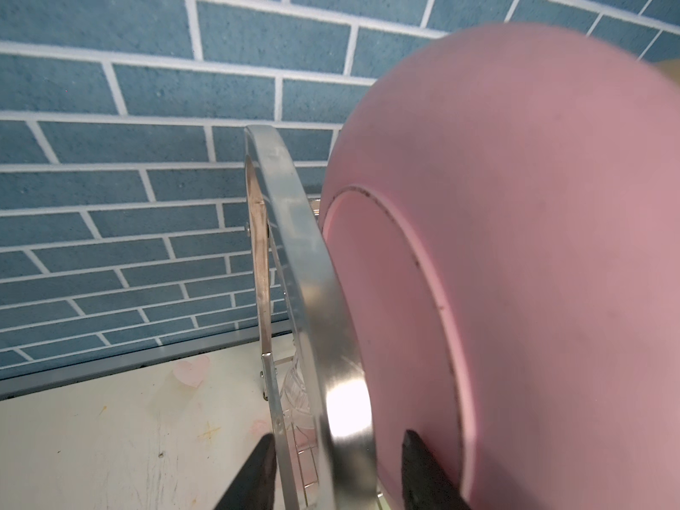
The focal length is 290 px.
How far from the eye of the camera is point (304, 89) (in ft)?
0.89

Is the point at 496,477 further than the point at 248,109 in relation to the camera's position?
No

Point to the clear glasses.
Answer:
(295, 393)

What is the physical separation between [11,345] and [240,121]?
1.348 ft

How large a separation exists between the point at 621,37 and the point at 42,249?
676 mm

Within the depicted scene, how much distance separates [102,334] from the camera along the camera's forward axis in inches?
15.97

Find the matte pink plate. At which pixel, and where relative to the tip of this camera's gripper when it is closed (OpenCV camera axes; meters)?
(559, 264), offset (0.040, -0.057, -0.039)

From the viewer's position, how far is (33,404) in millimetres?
373

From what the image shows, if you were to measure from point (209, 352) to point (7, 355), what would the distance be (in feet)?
0.82

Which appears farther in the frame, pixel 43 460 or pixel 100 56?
pixel 43 460

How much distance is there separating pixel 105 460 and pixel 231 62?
18.10 inches

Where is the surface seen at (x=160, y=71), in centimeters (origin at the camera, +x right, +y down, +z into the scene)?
(-13.6, -12.9, 22.7)

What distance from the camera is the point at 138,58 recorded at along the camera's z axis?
8.59 inches

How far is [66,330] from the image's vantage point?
37.5 centimetres

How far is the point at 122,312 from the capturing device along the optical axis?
389 millimetres

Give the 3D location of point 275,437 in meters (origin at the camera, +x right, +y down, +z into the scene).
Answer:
(-0.068, 0.182, 0.290)

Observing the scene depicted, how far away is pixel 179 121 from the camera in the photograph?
255mm

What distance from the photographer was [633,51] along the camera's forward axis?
0.38 m

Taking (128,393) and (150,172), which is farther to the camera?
(128,393)
